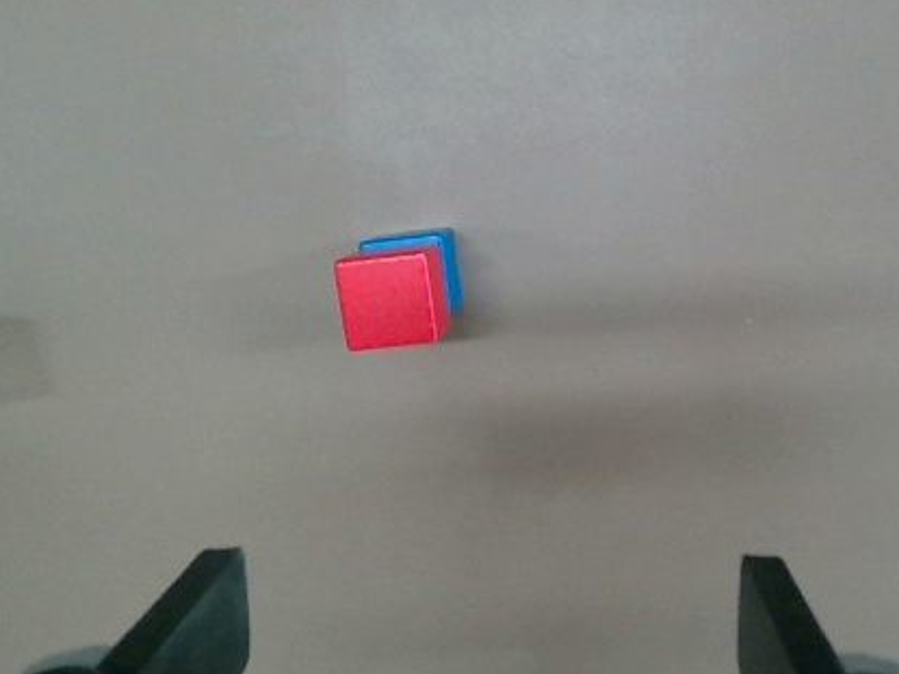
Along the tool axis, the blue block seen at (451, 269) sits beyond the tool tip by 0.345 m.
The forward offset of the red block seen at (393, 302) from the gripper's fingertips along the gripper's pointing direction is 0.278 m.
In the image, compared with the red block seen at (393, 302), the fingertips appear lower.
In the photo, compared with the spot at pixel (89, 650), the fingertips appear higher.
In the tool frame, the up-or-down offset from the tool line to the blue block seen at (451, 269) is 0.019 m up.
